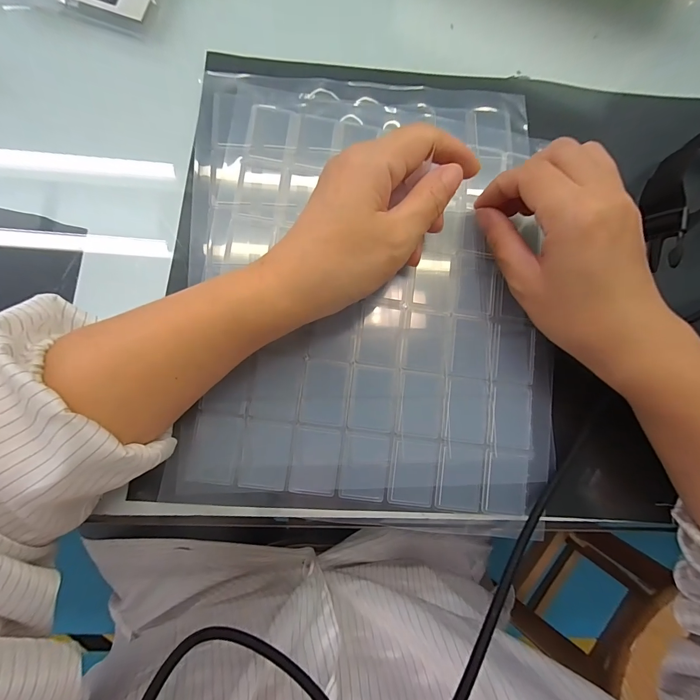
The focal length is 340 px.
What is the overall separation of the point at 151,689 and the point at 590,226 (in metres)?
0.292

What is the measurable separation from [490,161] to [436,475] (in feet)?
0.735

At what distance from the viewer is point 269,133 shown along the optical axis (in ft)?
0.765

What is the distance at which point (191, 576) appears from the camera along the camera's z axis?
342 millimetres

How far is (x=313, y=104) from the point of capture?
0.239 m

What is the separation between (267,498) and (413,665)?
5.43 inches

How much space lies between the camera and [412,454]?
0.703ft

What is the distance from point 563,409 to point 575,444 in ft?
0.078

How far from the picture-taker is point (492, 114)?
0.255 metres

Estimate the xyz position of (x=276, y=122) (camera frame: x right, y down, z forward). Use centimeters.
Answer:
(-5.1, -15.7, 23.5)

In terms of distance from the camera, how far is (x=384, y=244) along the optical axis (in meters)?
0.164

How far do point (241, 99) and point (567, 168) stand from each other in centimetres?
21.4

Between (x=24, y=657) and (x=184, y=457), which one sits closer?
(x=24, y=657)

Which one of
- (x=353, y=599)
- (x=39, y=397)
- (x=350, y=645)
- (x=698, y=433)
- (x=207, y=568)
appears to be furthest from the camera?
(x=207, y=568)

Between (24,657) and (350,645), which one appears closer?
(24,657)

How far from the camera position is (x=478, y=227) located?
234 mm

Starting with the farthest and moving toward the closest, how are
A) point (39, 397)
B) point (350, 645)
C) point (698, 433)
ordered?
point (350, 645) > point (698, 433) > point (39, 397)

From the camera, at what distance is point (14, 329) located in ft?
0.494

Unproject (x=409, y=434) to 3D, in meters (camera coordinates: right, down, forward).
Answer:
(0.038, 0.054, 0.216)

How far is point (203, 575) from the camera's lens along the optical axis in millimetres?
340

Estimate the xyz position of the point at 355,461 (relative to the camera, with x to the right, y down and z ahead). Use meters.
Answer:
(0.003, 0.069, 0.211)

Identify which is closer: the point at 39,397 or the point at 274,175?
the point at 39,397

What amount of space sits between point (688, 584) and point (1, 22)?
1.951 ft
